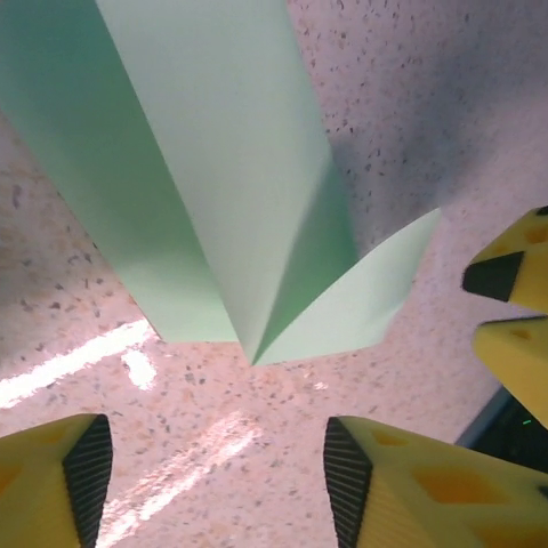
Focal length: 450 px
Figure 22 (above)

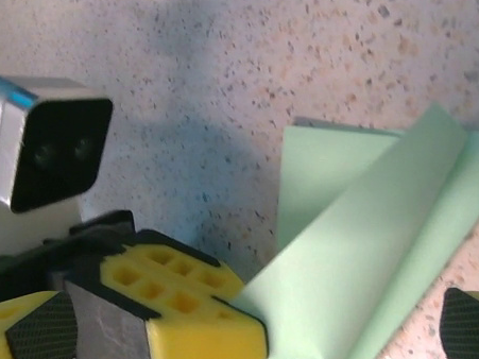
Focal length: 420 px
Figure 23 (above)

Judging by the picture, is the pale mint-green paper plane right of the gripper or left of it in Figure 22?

left

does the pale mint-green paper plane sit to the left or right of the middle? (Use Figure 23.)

right

